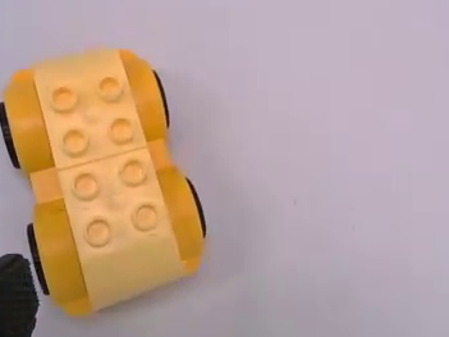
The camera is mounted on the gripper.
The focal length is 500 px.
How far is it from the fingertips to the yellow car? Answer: About 0.096 metres
